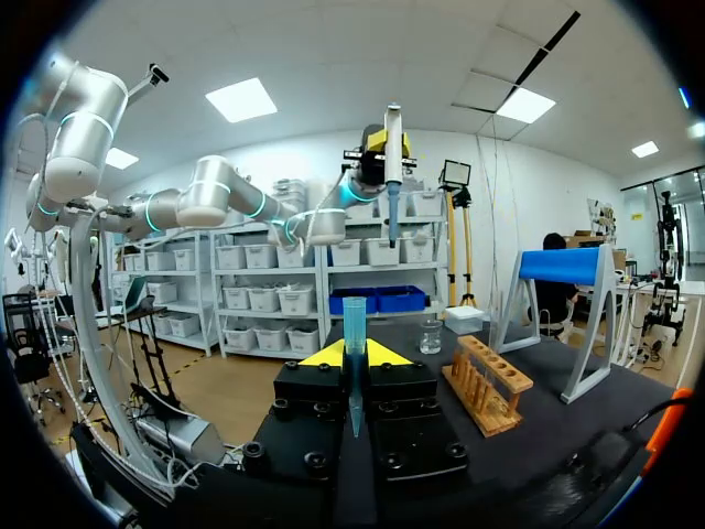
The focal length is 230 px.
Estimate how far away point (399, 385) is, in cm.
8.0
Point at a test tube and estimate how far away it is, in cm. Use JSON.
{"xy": [356, 346], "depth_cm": 11.1}
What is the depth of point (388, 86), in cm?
176.1
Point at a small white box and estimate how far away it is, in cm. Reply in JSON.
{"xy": [380, 252], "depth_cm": 197.4}
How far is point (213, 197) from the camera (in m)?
0.484
